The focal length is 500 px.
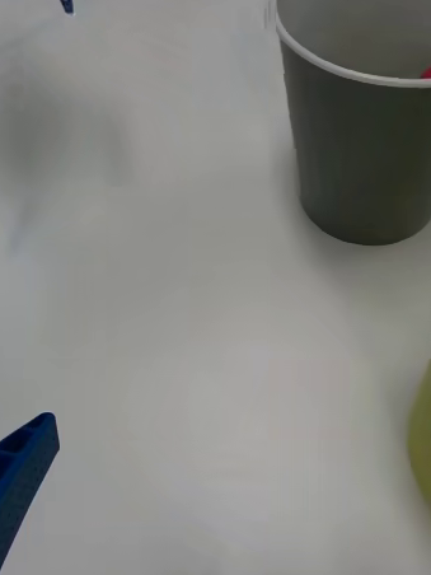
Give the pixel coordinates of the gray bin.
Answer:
(407, 73)

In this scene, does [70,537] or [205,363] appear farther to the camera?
[205,363]

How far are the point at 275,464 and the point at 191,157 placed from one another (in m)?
0.37

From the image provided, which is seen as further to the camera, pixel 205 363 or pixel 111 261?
pixel 111 261

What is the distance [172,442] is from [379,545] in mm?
187

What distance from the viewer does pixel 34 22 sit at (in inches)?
30.40

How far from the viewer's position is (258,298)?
502 mm

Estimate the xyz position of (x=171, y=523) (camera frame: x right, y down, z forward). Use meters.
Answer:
(-0.036, 0.190, 0.406)

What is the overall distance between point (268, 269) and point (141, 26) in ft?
1.55

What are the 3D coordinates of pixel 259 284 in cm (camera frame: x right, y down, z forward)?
(4.6, -0.3, 51.0)

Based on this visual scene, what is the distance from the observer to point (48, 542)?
0.41 meters

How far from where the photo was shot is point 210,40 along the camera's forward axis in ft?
2.35

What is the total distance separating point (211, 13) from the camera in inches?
29.50

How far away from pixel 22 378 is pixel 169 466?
16.5 cm

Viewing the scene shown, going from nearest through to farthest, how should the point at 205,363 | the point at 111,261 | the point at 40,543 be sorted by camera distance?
the point at 40,543, the point at 205,363, the point at 111,261

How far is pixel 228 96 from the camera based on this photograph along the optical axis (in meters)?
0.65

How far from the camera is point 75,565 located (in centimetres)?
39.6

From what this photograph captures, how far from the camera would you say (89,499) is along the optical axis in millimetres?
420
